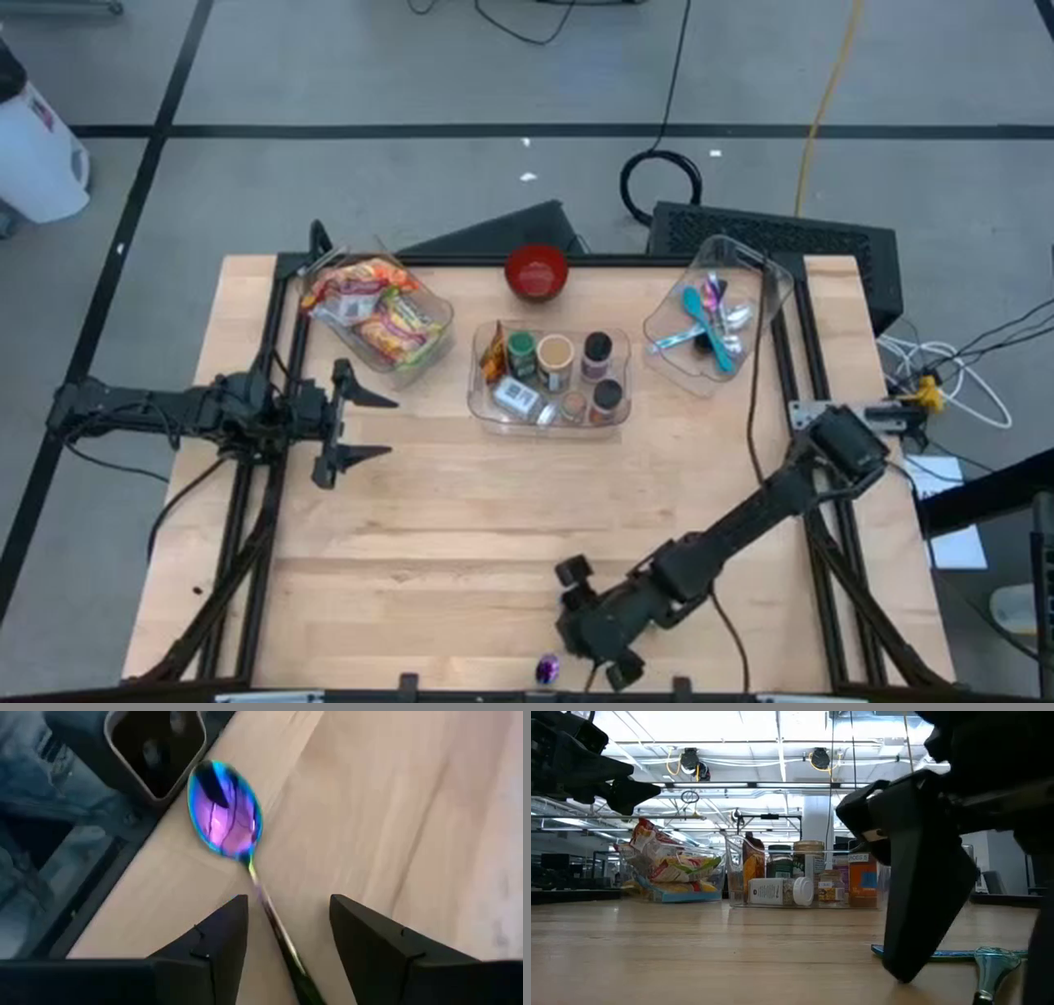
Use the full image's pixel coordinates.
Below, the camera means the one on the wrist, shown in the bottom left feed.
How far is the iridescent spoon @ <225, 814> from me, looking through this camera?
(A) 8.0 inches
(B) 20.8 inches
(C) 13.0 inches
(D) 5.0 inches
(D)
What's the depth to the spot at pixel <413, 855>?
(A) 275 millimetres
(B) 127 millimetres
(B)
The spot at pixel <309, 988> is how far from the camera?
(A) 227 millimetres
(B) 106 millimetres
(B)
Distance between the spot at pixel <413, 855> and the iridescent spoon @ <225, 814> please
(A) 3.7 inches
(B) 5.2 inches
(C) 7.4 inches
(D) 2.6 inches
(A)
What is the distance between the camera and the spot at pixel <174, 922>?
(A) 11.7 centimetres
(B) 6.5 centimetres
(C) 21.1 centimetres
(A)
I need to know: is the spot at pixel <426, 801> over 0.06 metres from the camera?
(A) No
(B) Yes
(B)
